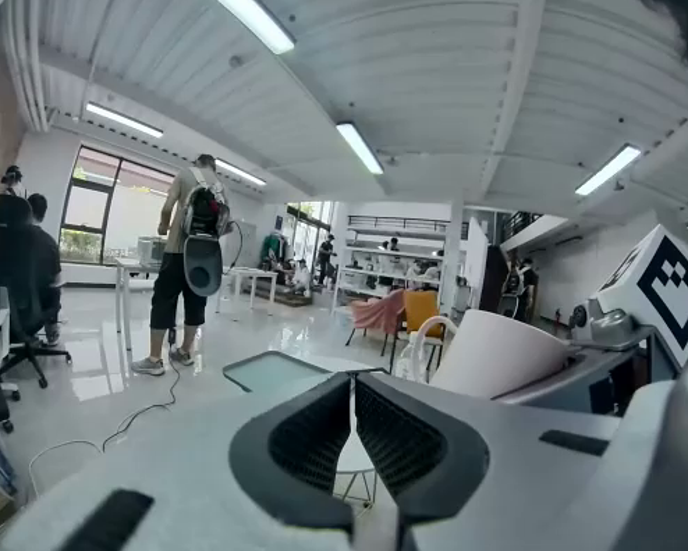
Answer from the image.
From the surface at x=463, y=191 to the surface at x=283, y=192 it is 4.1 m.
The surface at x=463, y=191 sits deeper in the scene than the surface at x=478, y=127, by 1.7 m.
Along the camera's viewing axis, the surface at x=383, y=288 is 4.1 m out.
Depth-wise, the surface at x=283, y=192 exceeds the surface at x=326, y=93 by 3.0 m.
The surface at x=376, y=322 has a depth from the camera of 2.6 m.
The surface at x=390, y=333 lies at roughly 2.5 m from the camera.
